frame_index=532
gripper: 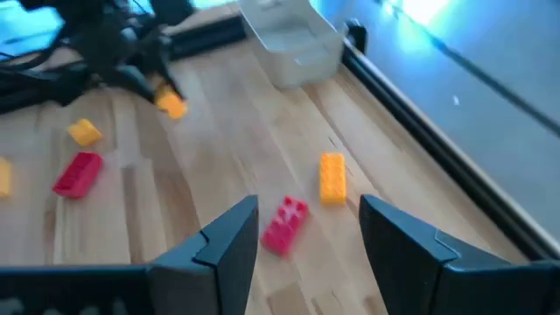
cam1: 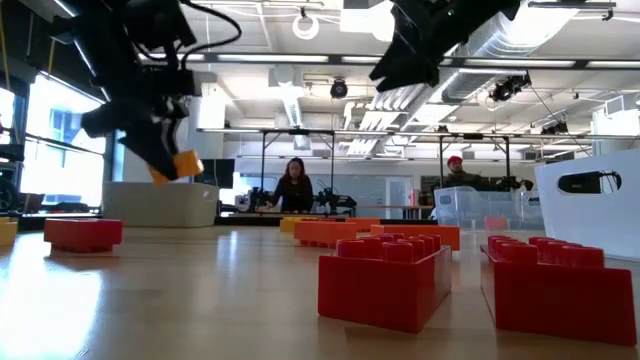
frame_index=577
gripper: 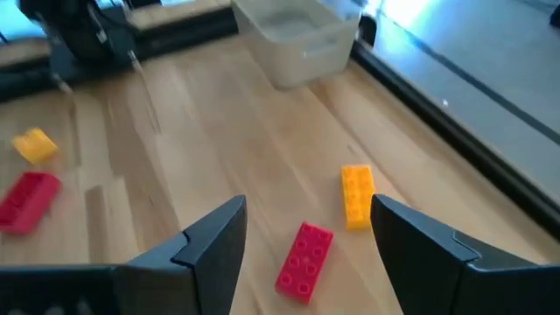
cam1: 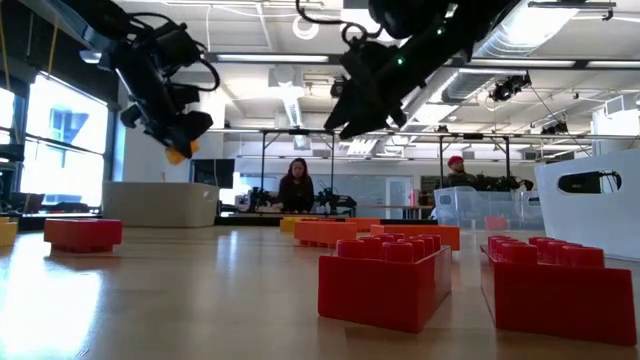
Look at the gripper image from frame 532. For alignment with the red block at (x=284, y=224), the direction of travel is left.
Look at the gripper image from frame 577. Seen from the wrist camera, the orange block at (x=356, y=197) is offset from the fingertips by 6cm right.
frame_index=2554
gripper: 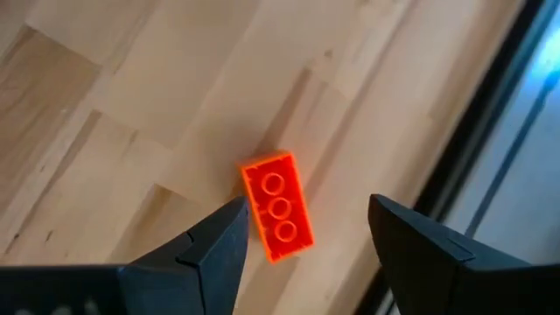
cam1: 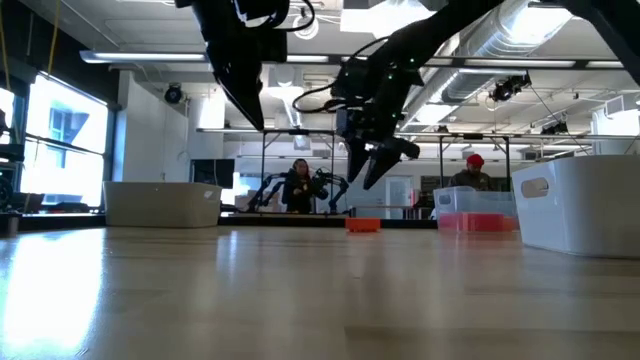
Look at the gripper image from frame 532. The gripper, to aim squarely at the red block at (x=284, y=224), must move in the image down.
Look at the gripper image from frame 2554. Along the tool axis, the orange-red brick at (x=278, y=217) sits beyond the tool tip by 5cm.
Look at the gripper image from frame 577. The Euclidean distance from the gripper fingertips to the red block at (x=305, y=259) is 15cm.
